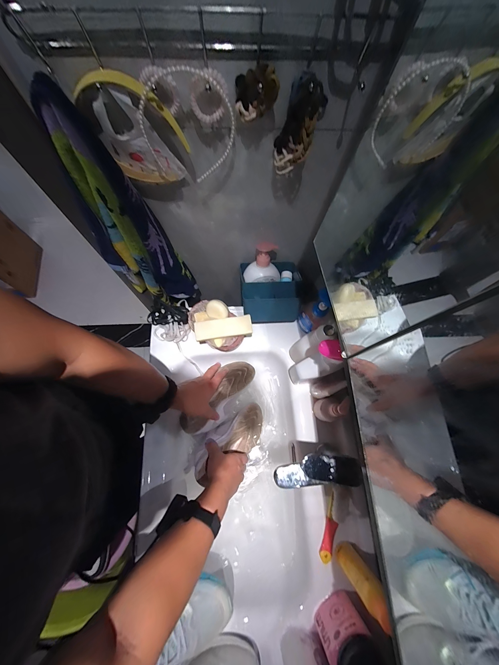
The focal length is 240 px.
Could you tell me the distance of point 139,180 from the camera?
1.353 feet

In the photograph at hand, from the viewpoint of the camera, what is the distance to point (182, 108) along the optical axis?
1.060 feet

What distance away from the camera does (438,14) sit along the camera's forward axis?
0.902ft

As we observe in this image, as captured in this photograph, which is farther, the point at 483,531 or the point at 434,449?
the point at 434,449

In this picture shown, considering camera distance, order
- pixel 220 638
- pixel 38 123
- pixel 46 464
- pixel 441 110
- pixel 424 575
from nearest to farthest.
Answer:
pixel 46 464 → pixel 38 123 → pixel 441 110 → pixel 220 638 → pixel 424 575

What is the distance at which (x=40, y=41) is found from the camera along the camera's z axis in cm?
26.7

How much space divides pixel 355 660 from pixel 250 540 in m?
0.27

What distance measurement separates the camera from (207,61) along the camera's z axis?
28.7 centimetres

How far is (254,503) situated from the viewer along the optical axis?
64.4 centimetres

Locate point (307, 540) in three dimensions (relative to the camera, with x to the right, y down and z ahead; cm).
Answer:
(13.3, 48.0, 54.8)

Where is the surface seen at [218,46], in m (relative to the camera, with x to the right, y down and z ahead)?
(-0.036, -0.335, 0.278)

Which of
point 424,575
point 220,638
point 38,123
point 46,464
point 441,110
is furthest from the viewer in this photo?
point 424,575

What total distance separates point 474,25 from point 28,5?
0.52 meters

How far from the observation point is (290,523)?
1.968 ft

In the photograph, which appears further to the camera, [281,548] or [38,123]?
[281,548]

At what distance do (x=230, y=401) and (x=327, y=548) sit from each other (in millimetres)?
390

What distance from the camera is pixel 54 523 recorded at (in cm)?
24.6

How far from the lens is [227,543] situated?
60.5cm

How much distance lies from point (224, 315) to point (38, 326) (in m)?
0.37

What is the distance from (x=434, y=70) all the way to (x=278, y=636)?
1.01 metres

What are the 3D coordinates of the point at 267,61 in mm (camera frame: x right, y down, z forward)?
(22, -328, 287)

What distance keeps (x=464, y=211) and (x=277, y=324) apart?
1.622 feet

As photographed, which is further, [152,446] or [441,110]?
[152,446]
